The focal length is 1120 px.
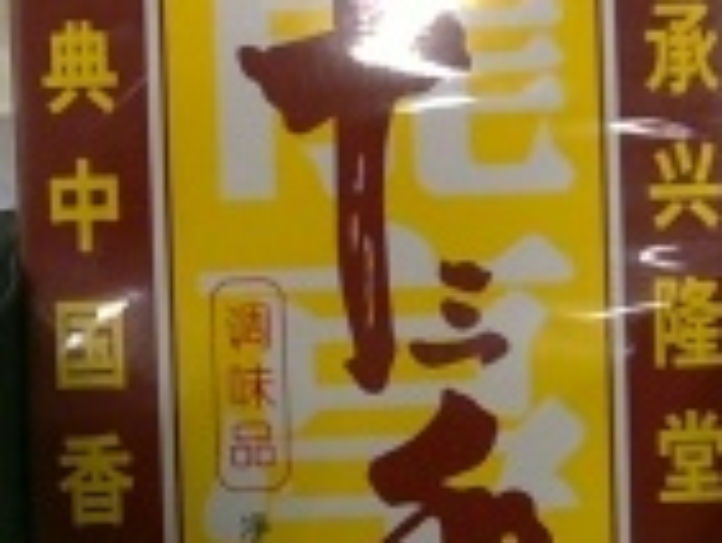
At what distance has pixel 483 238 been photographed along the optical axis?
82 millimetres

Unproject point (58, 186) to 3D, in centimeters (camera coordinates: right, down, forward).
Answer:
(-2.2, -0.6, 7.8)

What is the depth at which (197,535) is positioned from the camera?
82 millimetres

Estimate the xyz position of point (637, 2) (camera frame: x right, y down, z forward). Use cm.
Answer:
(2.0, -1.9, 8.1)

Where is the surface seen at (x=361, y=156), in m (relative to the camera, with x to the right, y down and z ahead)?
(0.000, -0.008, 0.080)

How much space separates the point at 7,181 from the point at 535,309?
0.214 m

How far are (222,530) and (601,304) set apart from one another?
3.2 cm

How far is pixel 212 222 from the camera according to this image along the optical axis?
7.9 centimetres

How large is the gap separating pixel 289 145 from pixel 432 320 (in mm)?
16

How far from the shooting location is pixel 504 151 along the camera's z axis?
0.081m

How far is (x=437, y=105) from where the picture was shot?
0.263ft

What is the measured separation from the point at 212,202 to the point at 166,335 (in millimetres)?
10

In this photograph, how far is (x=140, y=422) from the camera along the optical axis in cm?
8.1

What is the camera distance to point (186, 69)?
0.256ft

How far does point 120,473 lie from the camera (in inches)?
3.19

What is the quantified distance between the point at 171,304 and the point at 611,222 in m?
0.033

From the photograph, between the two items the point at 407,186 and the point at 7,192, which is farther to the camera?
the point at 7,192

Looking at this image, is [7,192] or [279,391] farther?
[7,192]

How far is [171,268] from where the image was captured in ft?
0.261
